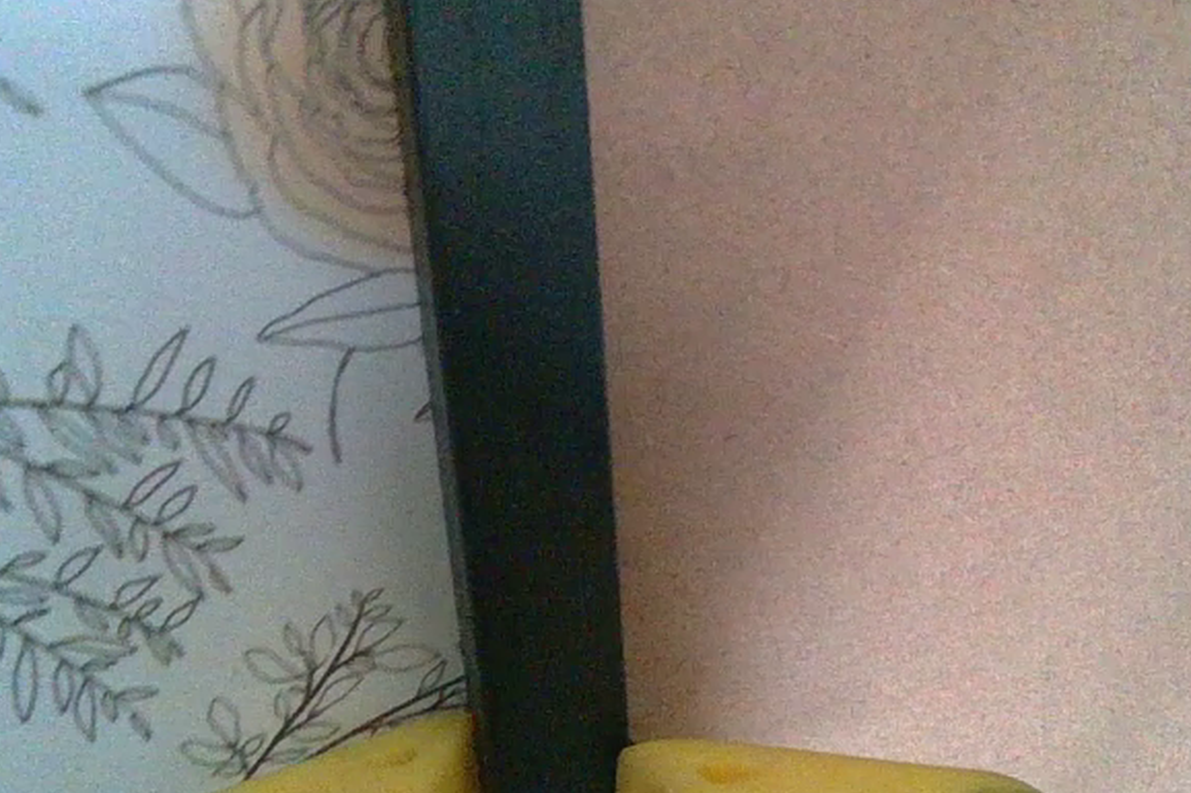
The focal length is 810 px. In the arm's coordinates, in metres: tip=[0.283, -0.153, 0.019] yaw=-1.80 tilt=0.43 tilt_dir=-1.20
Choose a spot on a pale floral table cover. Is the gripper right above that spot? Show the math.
Pale floral table cover: at (130, 472)
Where the gripper would land: (626, 745)
Offset right in the picture ≈ -0.047 m
Offset up in the picture ≈ 0.036 m
Picture right, in the arm's axes = (cos(yaw), sin(yaw)) = (cos(-1.80), sin(-1.80)) = (-0.227, -0.974)
Picture up, in the arm's axes = (-sin(yaw), cos(yaw)) = (0.974, -0.227)
Move = offset right × picture right + offset up × picture up = -0.047 × (-0.227, -0.974) + 0.036 × (0.974, -0.227) = (0.046, 0.038) m
Target = tip + move = (0.283, -0.153) + (0.046, 0.038) = (0.329, -0.115) m
Distance to move = √(0.046² + 0.038²) = 0.060 m
Lined up (within 0.02 m)? 0.060 ≥ 0.02, so no
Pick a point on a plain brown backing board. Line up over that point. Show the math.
Plain brown backing board: at (913, 369)
Where the gripper would land: (626, 745)
Offset right in the picture ≈ 0.044 m
Offset up in the picture ≈ 0.041 m
Picture right, in the arm's axes = (cos(yaw), sin(yaw)) = (cos(-1.80), sin(-1.80)) = (-0.227, -0.974)
Picture up, in the arm's axes = (-sin(yaw), cos(yaw)) = (0.974, -0.227)
Move = offset right × picture right + offset up × picture up = 0.044 × (-0.227, -0.974) + 0.041 × (0.974, -0.227) = (0.030, -0.052) m
Target = tip + move = (0.283, -0.153) + (0.030, -0.052) = (0.313, -0.205) m
Distance to move = √(0.030² + (-0.052)²) = 0.060 m
Lined up to begin with (within 0.02 m)? 0.060 ≥ 0.02, so no
